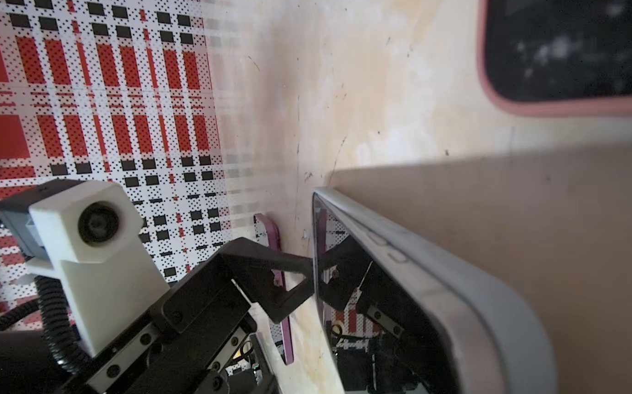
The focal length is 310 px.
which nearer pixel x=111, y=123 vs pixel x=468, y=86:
pixel x=468, y=86
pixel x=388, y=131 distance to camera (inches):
4.5
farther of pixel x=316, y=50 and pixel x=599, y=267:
pixel x=316, y=50
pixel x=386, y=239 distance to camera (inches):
3.3
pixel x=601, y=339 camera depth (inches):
2.1
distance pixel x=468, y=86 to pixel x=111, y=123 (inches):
28.9
